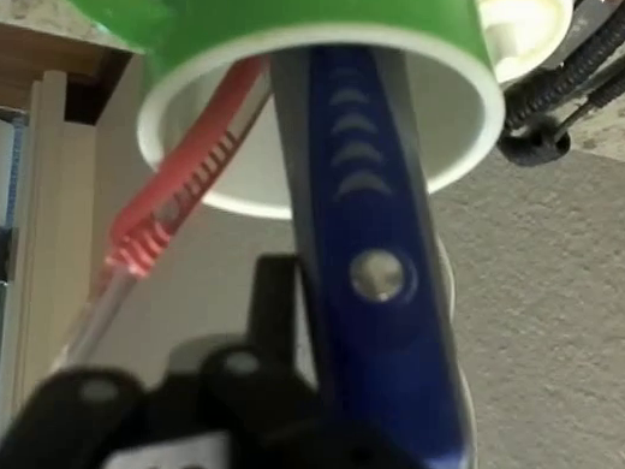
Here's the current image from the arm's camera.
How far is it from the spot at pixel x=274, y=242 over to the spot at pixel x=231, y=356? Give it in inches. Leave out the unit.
32.4
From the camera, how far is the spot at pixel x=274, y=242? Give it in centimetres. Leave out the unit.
94.5
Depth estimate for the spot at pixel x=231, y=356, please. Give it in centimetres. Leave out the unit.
12.2
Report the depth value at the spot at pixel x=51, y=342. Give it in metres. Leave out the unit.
1.565
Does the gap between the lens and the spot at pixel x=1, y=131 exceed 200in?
no
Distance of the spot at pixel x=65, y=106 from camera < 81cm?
no
